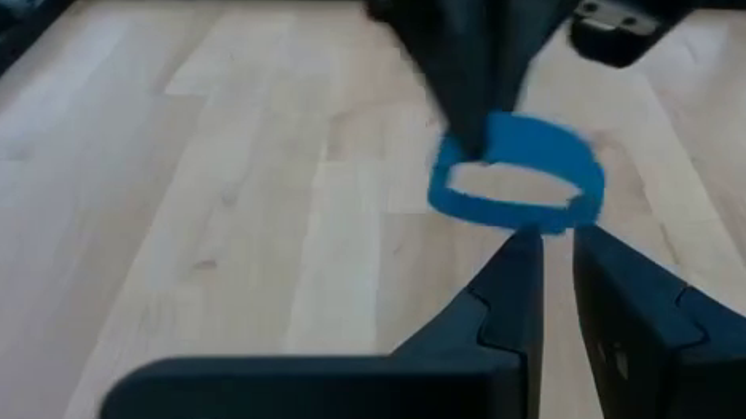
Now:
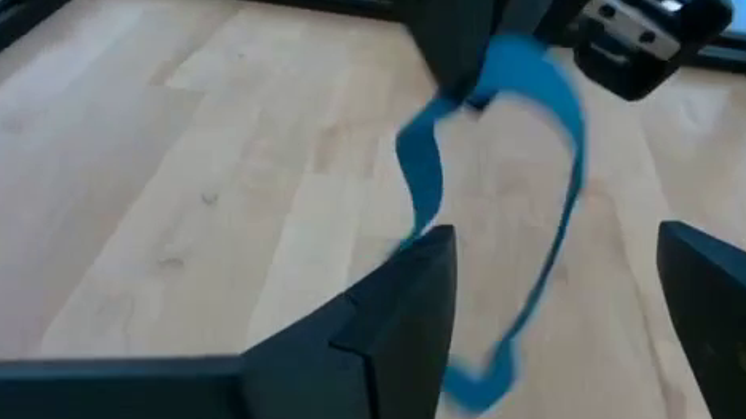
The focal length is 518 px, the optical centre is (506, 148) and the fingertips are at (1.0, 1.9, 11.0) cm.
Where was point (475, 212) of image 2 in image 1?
[493, 178]
